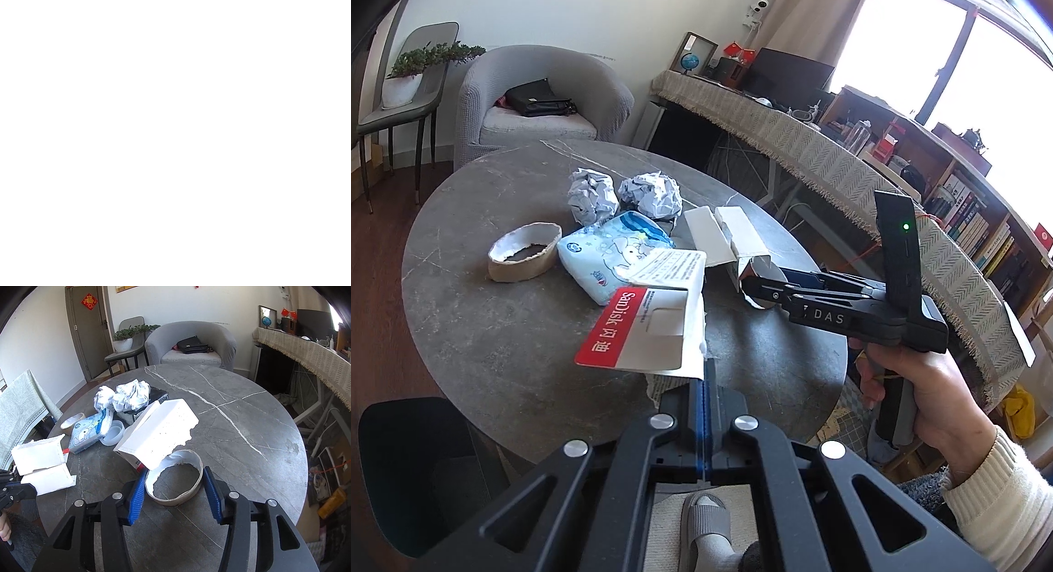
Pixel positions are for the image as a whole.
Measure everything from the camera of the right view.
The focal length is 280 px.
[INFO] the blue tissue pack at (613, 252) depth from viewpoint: 18.3 centimeters.
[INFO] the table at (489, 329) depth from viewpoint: 12.5 centimeters.
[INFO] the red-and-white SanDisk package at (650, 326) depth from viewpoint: 10.6 centimeters.
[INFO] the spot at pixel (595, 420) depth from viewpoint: 12.2 centimeters.
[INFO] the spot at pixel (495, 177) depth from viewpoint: 22.2 centimeters.
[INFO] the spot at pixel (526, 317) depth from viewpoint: 14.4 centimeters.
